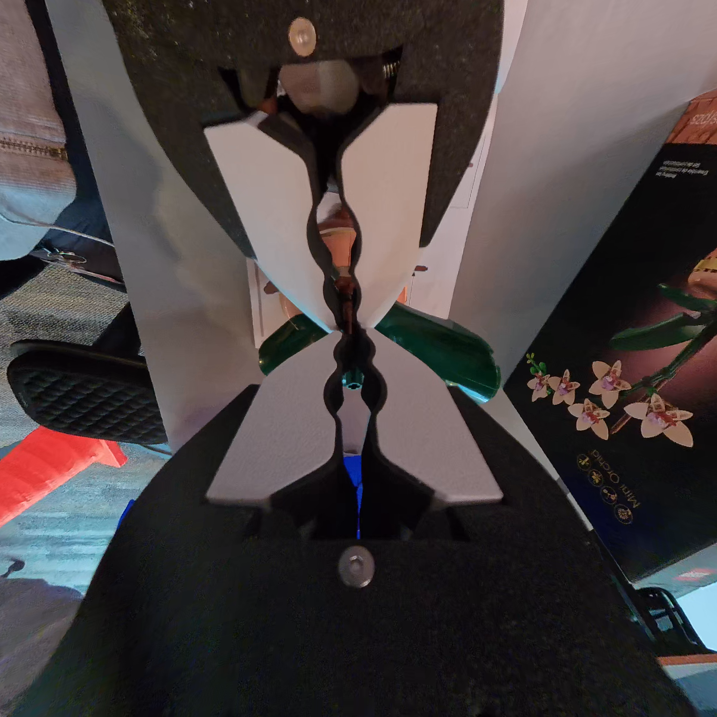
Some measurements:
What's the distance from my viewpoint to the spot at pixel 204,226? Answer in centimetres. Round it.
22 centimetres
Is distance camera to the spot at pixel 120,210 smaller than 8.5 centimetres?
Nope
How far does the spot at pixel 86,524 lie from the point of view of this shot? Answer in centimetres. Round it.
171 centimetres
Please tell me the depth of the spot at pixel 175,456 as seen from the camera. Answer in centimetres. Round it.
7 centimetres
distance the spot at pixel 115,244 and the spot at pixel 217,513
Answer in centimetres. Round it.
25 centimetres
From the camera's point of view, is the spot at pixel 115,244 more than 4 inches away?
Yep
